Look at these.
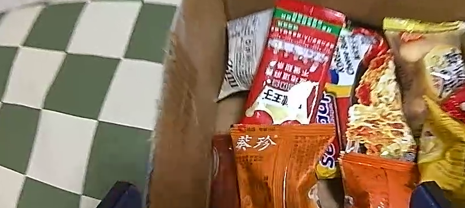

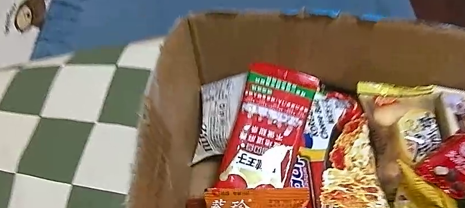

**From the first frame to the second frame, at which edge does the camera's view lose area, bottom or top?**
bottom

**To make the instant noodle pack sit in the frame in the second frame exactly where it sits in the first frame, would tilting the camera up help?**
no

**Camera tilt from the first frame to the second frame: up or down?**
up

